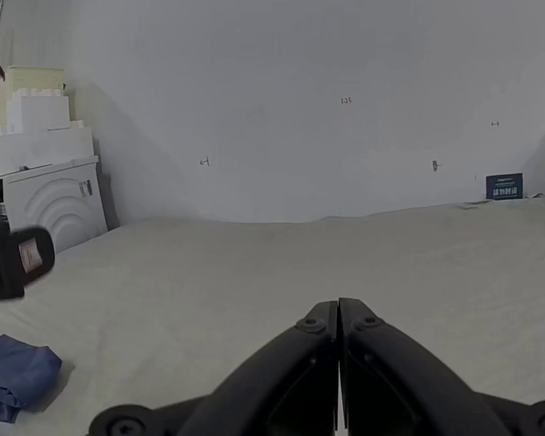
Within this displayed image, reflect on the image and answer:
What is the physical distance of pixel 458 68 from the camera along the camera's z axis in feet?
2.997

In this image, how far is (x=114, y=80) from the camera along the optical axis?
137.9 centimetres

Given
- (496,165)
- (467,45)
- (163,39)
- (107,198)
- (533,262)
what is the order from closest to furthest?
(533,262) → (467,45) → (496,165) → (163,39) → (107,198)

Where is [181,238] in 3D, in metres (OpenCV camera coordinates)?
(-0.345, 0.082, 1.140)

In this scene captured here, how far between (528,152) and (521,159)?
45mm

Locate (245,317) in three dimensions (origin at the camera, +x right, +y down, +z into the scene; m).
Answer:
(-0.059, 0.200, 0.606)

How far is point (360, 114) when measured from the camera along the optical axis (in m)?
1.085

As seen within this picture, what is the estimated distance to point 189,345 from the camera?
536mm

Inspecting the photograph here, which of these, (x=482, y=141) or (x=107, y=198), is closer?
(x=482, y=141)

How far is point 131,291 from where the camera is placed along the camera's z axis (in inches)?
29.59

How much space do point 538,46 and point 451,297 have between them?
3.721ft

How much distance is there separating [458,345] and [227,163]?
44.01 inches

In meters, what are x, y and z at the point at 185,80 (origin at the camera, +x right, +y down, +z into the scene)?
(-0.417, -0.593, 1.261)

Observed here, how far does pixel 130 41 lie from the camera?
1.292m

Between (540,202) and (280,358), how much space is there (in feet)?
3.897

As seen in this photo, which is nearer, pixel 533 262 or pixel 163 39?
pixel 533 262

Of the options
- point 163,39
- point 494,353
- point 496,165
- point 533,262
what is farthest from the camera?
point 163,39

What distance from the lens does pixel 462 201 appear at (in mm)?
1060

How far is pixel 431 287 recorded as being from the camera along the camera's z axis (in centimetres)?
57.1

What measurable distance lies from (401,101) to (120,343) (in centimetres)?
115.3

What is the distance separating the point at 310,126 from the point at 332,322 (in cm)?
113.9

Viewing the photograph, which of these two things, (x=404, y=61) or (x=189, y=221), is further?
(x=189, y=221)

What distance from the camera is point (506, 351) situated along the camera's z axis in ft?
1.145
